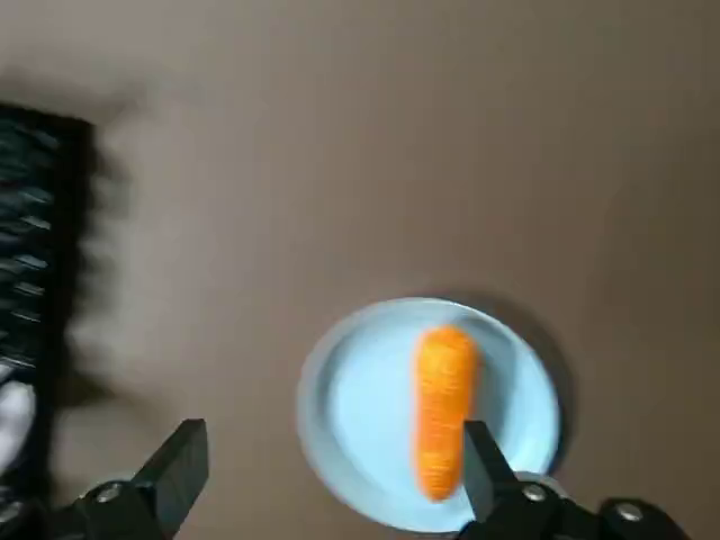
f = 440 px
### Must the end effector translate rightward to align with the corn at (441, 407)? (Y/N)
Y.

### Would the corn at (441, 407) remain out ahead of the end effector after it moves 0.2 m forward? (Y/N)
N.

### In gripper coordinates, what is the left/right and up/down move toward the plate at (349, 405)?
0.2 cm to the left / 7.2 cm down.

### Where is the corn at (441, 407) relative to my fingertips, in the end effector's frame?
6.2 cm to the right / 5.2 cm down / 13.1 cm forward.

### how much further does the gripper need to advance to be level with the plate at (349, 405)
Around 18.1 cm.

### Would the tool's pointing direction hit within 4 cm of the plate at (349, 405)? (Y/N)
N.

